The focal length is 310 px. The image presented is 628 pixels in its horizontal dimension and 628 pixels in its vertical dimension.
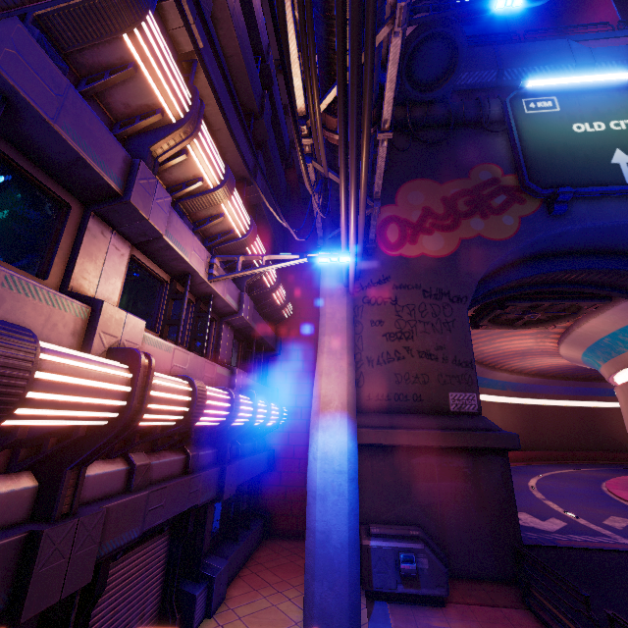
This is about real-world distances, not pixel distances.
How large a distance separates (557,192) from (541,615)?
13422 millimetres

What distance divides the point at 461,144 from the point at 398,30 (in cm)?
1107

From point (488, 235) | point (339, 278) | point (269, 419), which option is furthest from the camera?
point (488, 235)

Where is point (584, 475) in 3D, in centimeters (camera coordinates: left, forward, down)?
(-2729, 3170, 1630)

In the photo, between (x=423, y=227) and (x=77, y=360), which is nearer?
(x=77, y=360)

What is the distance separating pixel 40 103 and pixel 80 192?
1161 millimetres

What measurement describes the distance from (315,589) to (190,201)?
841cm

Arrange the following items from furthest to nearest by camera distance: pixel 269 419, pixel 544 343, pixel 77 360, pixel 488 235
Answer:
1. pixel 544 343
2. pixel 488 235
3. pixel 269 419
4. pixel 77 360

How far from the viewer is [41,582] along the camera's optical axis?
121 inches

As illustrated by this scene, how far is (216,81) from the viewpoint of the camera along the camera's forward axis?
25.4 feet

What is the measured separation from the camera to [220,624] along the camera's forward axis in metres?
6.64

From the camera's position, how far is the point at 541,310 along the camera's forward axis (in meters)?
19.1

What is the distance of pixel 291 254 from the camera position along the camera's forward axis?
710 cm

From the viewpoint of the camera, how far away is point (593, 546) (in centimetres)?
1210

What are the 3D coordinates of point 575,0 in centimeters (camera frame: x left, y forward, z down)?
(-2383, 2861, -2856)

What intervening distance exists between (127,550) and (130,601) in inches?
37.7

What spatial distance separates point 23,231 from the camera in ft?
12.4

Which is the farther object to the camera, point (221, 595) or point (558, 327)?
point (558, 327)

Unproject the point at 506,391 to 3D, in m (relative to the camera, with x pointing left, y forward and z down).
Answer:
(-27.29, 44.44, 10.90)

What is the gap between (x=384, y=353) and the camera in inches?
461

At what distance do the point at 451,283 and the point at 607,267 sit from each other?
27.9 ft

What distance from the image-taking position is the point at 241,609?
23.6 ft

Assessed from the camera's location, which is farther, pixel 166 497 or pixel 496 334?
pixel 496 334
